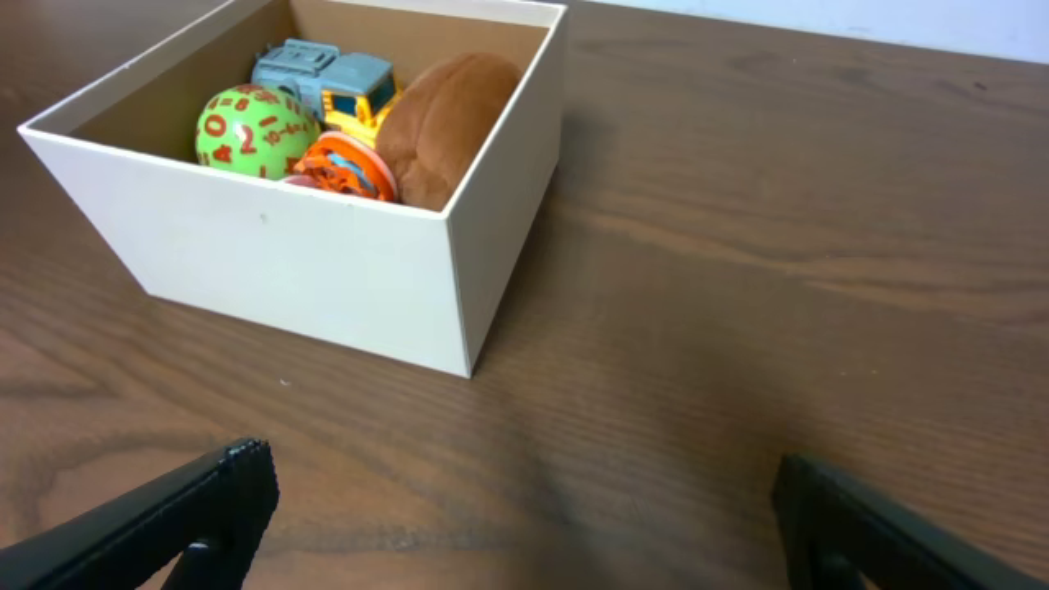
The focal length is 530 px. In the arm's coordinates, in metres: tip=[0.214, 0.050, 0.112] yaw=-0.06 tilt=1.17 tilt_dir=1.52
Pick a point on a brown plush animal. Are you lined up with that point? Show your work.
Brown plush animal: pixel (443, 117)
Going straight down, the gripper lands: below the image
Gap right in the image ≈ -0.039 m
Gap up in the image ≈ 0.200 m
Image right, in the arm's axes = (cos(yaw), sin(yaw)) = (cos(-0.06), sin(-0.06)) = (0.998, -0.060)
Image up, in the arm's axes = (-sin(yaw), cos(yaw)) = (0.060, 0.998)
Move = gap right * image right + gap up * image up = -0.039 * (0.998, -0.060) + 0.200 * (0.060, 0.998) = (-0.027, 0.202) m
Target = tip + move = (0.214, 0.050) + (-0.027, 0.202) = (0.187, 0.252) m
Distance to move = sqrt((-0.027)^2 + 0.202^2) = 0.204 m
Lined up (within 0.02 m)? 0.204 >= 0.02, so no
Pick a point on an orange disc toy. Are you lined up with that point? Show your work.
Orange disc toy: pixel (348, 171)
Going straight down, the gripper lands: below the image
Gap right in the image ≈ -0.087 m
Gap up in the image ≈ 0.181 m
Image right, in the arm's axes = (cos(yaw), sin(yaw)) = (cos(-0.06), sin(-0.06)) = (0.998, -0.060)
Image up, in the arm's axes = (-sin(yaw), cos(yaw)) = (0.060, 0.998)
Move = gap right * image right + gap up * image up = -0.087 * (0.998, -0.060) + 0.181 * (0.060, 0.998) = (-0.076, 0.186) m
Target = tip + move = (0.214, 0.050) + (-0.076, 0.186) = (0.138, 0.236) m
Distance to move = sqrt((-0.076)^2 + 0.186^2) = 0.201 m
Lined up (within 0.02 m)? 0.201 >= 0.02, so no
